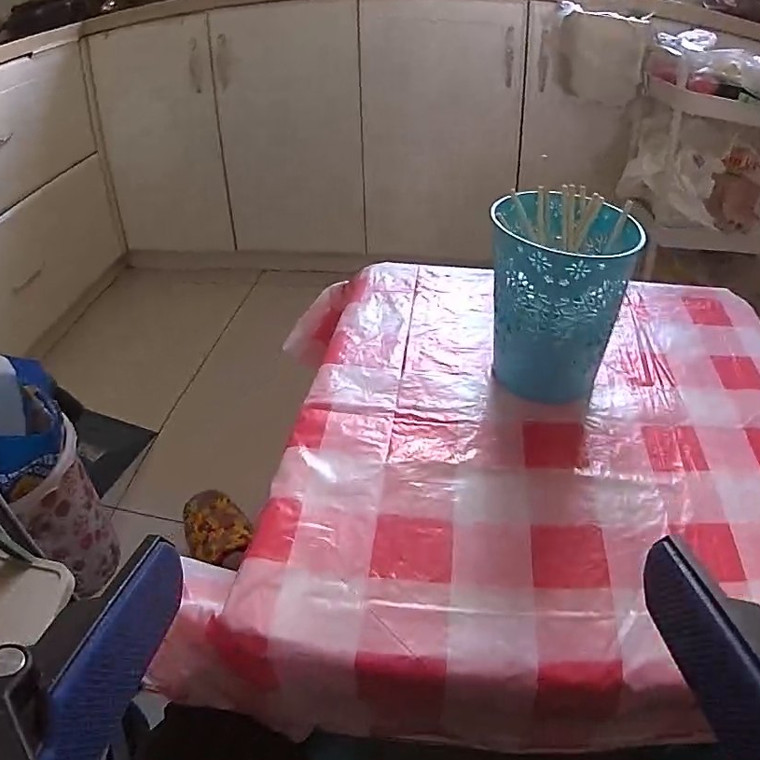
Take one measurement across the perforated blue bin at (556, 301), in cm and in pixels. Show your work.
Real size: about 10.7 cm
Edge pixels: (494, 289), (618, 310)
Size in pixels = sqrt((618 - 494)^2 + (310 - 289)^2) = 126 px
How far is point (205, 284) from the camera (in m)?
1.53
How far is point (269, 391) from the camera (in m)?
1.19
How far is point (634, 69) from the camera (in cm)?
96.2
